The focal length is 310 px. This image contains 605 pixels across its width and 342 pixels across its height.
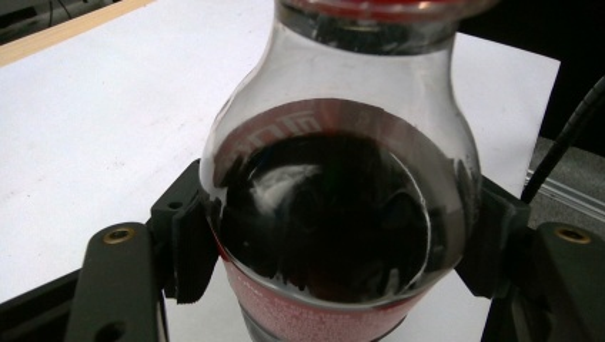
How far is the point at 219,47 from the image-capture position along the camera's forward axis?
0.361 meters

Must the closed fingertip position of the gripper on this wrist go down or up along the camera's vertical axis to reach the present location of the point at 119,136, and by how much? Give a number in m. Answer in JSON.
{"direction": "up", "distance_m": 0.038}

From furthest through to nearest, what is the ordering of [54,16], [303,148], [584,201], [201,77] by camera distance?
1. [54,16]
2. [584,201]
3. [201,77]
4. [303,148]

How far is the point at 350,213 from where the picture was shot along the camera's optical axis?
65 mm

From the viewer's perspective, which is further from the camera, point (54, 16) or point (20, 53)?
point (54, 16)

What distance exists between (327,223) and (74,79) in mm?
364

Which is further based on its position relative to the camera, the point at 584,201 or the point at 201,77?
the point at 584,201

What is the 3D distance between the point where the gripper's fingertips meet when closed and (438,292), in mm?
125

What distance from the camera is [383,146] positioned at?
0.210 feet

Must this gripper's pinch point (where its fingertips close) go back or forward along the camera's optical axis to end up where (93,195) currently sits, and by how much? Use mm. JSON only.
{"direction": "forward", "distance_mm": 115}

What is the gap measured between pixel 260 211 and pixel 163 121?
0.248m

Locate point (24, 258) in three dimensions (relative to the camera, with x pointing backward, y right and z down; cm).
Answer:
(-19.7, -17.8, 5.6)

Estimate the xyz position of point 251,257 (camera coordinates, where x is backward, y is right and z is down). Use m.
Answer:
(-0.071, -0.012, 0.020)

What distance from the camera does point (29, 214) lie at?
0.713ft

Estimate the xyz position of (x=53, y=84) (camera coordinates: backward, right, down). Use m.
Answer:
(-0.311, -0.252, -0.088)

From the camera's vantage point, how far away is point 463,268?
88 millimetres

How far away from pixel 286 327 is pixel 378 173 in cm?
5.2

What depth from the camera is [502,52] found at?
0.366m

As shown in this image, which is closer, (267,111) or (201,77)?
(267,111)

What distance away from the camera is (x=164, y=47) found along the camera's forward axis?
359 mm

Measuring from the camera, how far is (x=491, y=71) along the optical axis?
33.9 cm

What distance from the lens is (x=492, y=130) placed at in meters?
0.280

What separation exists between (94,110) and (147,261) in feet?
0.948

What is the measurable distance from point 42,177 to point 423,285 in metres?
0.285

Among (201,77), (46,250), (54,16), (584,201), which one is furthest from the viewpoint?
(54,16)

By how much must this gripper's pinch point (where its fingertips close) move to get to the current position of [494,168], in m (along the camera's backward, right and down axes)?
(-0.137, 0.146, -0.009)

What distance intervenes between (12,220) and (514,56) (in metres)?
0.503
